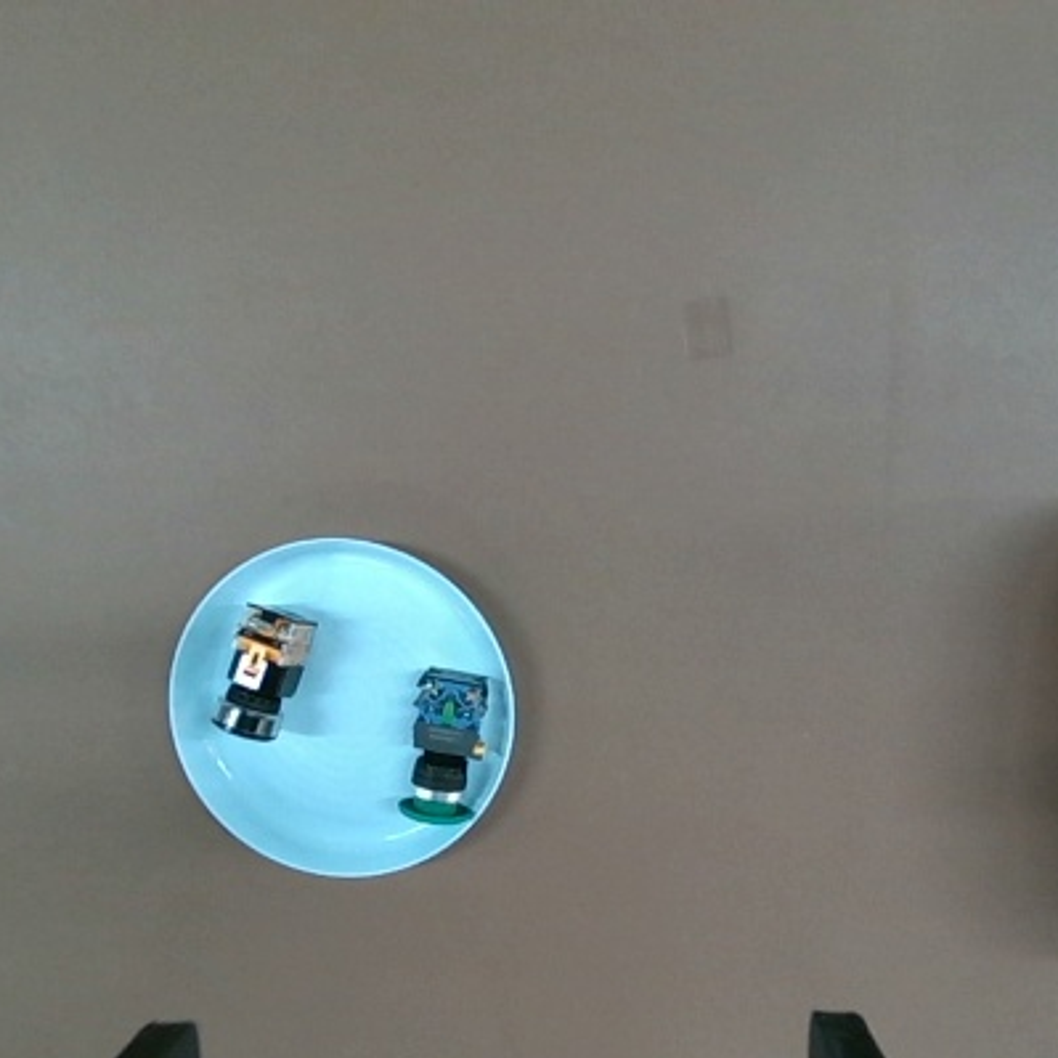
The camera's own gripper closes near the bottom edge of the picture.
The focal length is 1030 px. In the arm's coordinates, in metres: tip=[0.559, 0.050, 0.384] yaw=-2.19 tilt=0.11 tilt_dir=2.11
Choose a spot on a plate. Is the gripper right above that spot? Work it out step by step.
Plate: at (311, 796)
Where the gripper would land: (589, 627)
Offset right in the picture ≈ -0.154 m
Offset up in the picture ≈ -0.092 m
Picture right, in the arm's axes = (cos(yaw), sin(yaw)) = (cos(-2.19), sin(-2.19)) = (-0.580, -0.814)
Picture up, in the arm's axes = (-sin(yaw), cos(yaw)) = (0.814, -0.580)
Move = offset right * picture right + offset up * picture up = -0.154 * (-0.580, -0.814) + (-0.092) * (0.814, -0.580) = (0.014, 0.179) m
New position = tip + move = (0.559, 0.050) + (0.014, 0.179) = (0.573, 0.229) m
Length of the move = sqrt(0.014^2 + 0.179^2) = 0.180 m
Lined up (within 0.02 m)? 0.180 >= 0.02, so no
